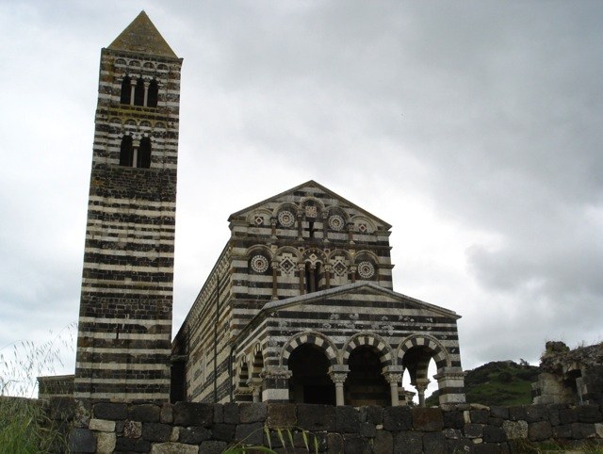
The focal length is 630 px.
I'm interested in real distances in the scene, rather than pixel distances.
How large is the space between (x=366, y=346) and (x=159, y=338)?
9.50 metres

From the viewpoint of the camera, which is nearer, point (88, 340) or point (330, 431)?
point (330, 431)

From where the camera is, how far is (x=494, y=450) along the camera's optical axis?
11625 mm

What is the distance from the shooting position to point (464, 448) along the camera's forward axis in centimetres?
1145

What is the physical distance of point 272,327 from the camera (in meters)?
18.6

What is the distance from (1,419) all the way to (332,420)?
17.7 ft

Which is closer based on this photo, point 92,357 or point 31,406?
point 31,406

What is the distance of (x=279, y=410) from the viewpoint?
10633 millimetres

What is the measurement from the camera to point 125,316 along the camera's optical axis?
24828 mm

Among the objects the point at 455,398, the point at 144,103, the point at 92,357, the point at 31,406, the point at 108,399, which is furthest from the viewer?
the point at 144,103

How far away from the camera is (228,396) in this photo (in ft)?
78.0

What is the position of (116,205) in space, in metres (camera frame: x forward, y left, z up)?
(26.42, 7.82, 0.90)

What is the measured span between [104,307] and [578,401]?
57.4 ft

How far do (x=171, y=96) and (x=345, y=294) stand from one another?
14.7m

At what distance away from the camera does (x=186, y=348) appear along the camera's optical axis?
3712cm

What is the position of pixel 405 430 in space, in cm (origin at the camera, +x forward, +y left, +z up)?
(1123, -187, -366)

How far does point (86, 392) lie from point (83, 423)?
1453 cm

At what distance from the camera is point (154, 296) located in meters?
25.4

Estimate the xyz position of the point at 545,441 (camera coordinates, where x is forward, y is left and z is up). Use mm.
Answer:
(11961, -4656, -4097)

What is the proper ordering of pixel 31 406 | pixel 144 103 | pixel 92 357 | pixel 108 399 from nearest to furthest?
pixel 31 406 → pixel 108 399 → pixel 92 357 → pixel 144 103

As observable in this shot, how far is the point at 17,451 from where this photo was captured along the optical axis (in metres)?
6.98

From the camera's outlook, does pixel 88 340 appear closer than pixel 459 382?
No

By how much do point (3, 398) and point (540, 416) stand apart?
949cm
